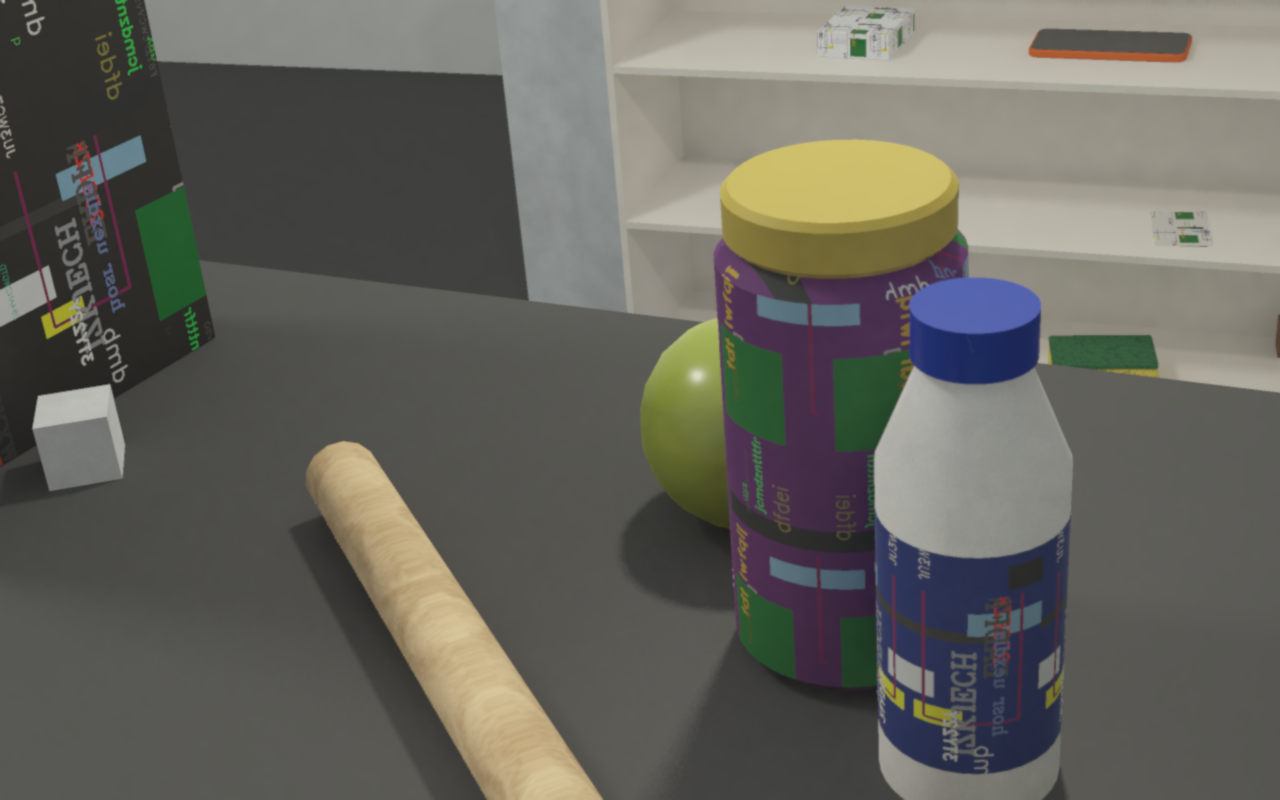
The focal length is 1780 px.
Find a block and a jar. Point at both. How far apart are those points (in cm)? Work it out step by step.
Block: pixel (79, 437), depth ≈ 63.4 cm
Jar: pixel (819, 382), depth ≈ 45.3 cm
Gap across the image ≈ 24.5 cm
Depth gap = 63.4 - 45.3 = 18.1 cm
Total distance = √(gap across the image² + depth gap²) = √(24.5² + 18.1²) = 30.5 cm
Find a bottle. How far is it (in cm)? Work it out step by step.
Position in the image: (972, 553)
Edge pixels: (875, 538), (1069, 538)
Apparent span = 1069 - 875 = 194 px
Physical span ≈ 4.6 cm
Depth = focal length · physical span / apparent span = 1780 · 4.6 / 194 = 42.2 cm
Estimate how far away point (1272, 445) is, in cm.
60.4
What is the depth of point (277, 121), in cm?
334.0
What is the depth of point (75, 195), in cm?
66.5
